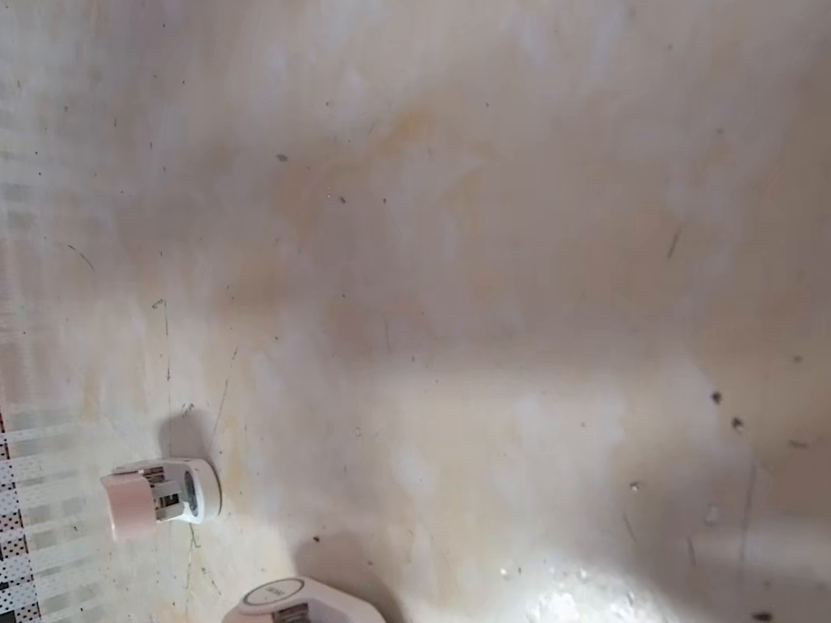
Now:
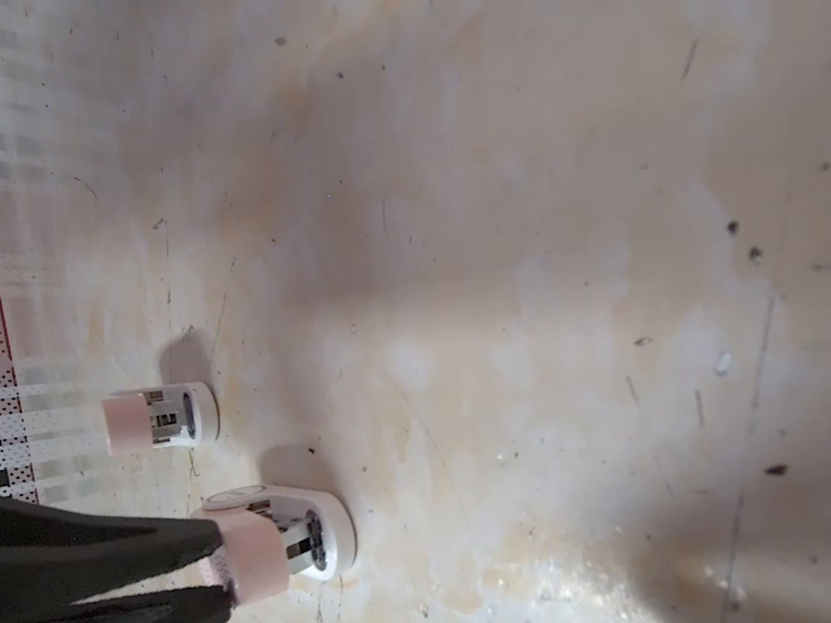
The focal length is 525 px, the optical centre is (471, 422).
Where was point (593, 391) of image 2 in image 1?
[592, 523]
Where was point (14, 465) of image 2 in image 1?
[2, 512]
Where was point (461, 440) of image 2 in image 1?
[466, 550]
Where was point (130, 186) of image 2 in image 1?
[128, 263]
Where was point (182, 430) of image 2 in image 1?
[184, 507]
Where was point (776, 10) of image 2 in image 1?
[749, 217]
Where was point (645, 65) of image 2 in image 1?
[632, 243]
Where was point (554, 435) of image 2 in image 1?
[555, 558]
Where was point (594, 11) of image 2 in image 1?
[584, 187]
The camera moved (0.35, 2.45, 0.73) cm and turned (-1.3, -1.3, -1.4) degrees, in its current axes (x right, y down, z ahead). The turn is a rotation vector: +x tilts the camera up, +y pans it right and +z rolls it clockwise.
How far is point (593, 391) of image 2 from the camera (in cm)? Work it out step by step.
In image 1: (592, 523)
Lens distortion: small
Without the rotation = (592, 523) rotated by (1.3, 1.3, 1.4) degrees = (602, 514)
Parallax in y = 514 - 391 = 123 px
Pixels from centre = 514 - 422 = 92 px
Depth = (focal length * move down - pixels from centre * move ahead) / parallax = (525 * 2.45 - 92 * 0.73) / 123 = (1286.25 - 67.16) / 123 = 1219.09 / 123 = 9.9 cm
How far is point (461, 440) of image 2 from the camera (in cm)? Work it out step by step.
In image 1: (466, 550)
Lens distortion: small
Without the rotation = (466, 550) rotated by (1.3, 1.3, 1.4) degrees = (475, 537)
Parallax in y = 537 - 440 = 97 px
Pixels from centre = 537 - 422 = 115 px
Depth = (focal length * move down - pixels from centre * move ahead) / parallax = (525 * 2.45 - 115 * 0.73) / 97 = (1286.25 - 83.95) / 97 = 1202.3 / 97 = 12.4 cm
